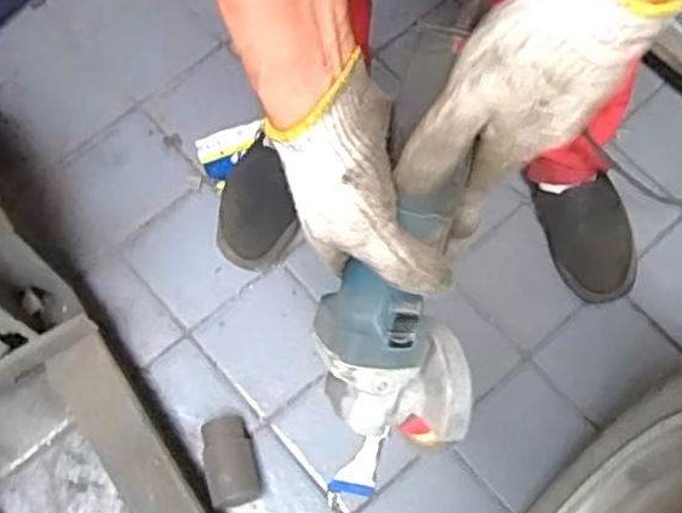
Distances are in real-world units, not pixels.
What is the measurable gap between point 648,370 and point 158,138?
2.369 ft

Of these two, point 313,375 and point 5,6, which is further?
point 5,6

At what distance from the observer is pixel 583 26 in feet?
1.24

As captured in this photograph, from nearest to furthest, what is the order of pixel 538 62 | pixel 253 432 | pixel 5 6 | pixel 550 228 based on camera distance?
pixel 538 62 < pixel 253 432 < pixel 550 228 < pixel 5 6

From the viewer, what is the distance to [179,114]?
3.506 ft

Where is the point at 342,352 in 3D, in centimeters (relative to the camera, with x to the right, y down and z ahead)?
(0.0, 6.3, 48.2)

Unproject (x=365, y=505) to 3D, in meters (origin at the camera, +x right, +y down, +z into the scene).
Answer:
(0.029, 0.301, 0.879)

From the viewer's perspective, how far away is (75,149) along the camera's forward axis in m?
1.05

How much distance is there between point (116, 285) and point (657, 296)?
0.71 metres

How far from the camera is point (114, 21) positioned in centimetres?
114.1

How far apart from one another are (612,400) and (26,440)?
0.73 meters

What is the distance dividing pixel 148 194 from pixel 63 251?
0.14m

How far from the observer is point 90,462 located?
0.89 metres

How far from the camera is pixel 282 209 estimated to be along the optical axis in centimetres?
99.0

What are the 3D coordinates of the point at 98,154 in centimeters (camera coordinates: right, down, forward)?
(-33.4, -13.6, 104.4)

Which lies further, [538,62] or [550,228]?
[550,228]

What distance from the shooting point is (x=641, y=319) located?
0.97 m

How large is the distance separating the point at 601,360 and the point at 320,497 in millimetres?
397

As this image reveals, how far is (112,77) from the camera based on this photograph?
1.10m

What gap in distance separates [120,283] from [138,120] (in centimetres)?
24.4

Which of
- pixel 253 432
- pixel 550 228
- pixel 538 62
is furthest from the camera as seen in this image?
pixel 550 228

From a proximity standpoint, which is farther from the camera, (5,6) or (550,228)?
(5,6)

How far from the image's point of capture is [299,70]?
16.46 inches
